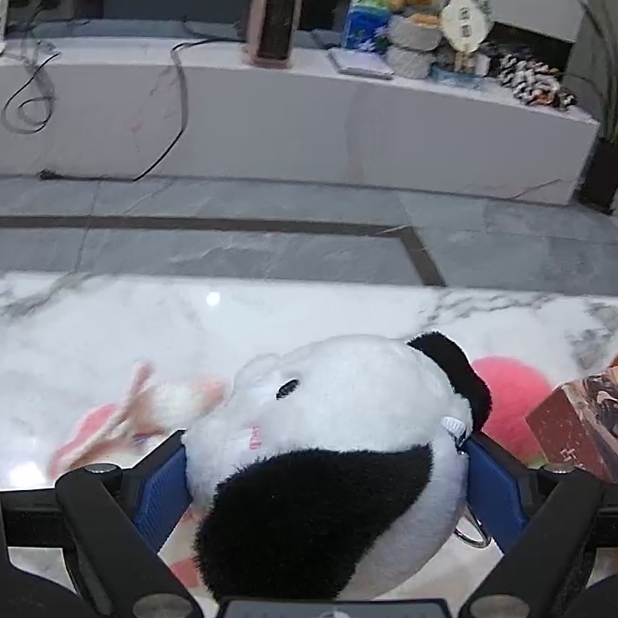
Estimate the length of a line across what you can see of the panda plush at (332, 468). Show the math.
Real size ~ 6.3 cm
Endpoints: (187, 476), (466, 461)
Size in the image = sqrt((466 - 187)**2 + (476 - 461)**2) = 279 px
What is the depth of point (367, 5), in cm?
145.6
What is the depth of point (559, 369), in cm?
48.0
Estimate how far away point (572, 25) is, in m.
1.609
